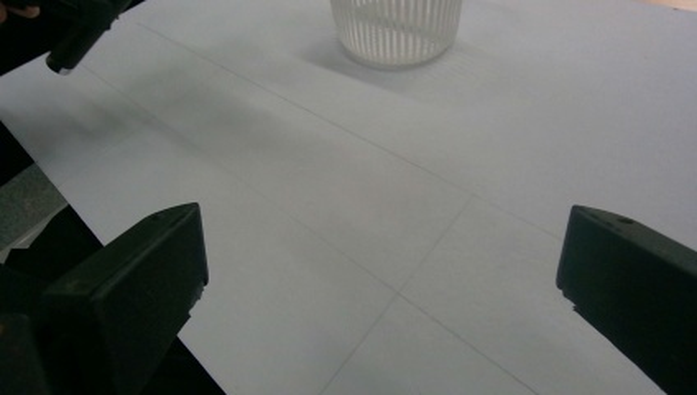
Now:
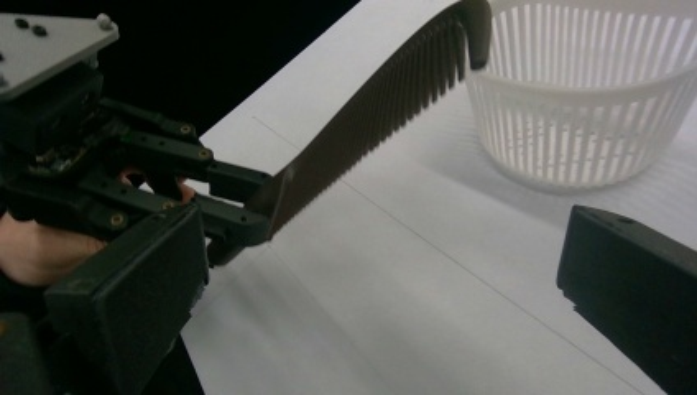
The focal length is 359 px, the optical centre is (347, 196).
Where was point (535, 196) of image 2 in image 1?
[372, 72]
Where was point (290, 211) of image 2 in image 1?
moved
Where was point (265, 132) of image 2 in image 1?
[150, 34]
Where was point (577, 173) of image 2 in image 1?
[397, 48]
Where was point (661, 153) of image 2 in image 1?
[449, 44]
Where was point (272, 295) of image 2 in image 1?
[154, 149]
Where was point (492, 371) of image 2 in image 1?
[331, 171]
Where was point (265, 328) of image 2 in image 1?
[147, 171]
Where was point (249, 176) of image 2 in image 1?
moved
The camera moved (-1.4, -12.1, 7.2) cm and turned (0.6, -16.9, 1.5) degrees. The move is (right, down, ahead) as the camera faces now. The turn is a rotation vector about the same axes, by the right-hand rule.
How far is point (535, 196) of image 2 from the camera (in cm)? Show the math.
Same point in image 1: (372, 72)
Lens distortion: small
Corrected for the turn = (372, 72) rotated by (-0.6, 16.9, -1.5) degrees = (480, 66)
Shift in y = 66 - 196 = -130 px
Pixels from centre = 66 - 196 = -130 px
Depth = (focal length × move down - pixels from centre × move ahead) / shift = (359 × (-12.1) - (-130) × 7.2) / (-130) = (-4343.9 - (-936)) / (-130) = -3407.9 / (-130) = 26.2 cm
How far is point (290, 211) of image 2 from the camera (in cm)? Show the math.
Same point in image 1: it moved, so can't triangulate
Estimated depth ≈ 15.4 cm
